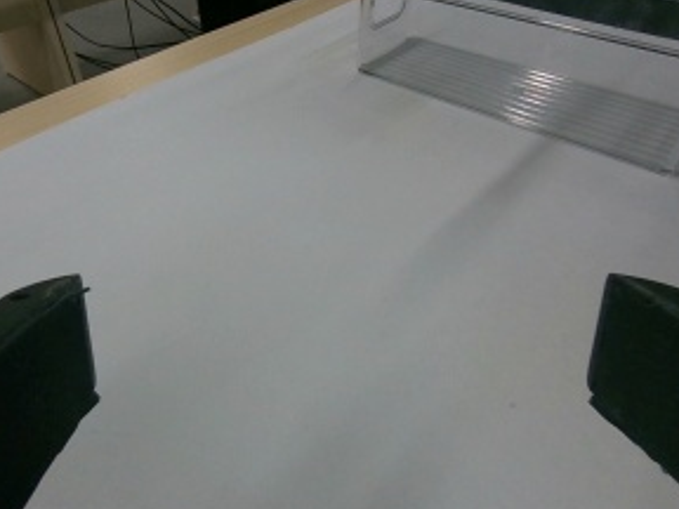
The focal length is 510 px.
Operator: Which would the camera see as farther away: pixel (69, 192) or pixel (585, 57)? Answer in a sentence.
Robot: Out of pixel (69, 192) and pixel (585, 57), the one further from the camera is pixel (585, 57).
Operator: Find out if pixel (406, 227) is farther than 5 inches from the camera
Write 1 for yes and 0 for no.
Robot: 1
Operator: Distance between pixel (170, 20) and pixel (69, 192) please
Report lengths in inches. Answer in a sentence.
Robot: Measured in 3D, the distance from pixel (170, 20) to pixel (69, 192) is 73 inches.
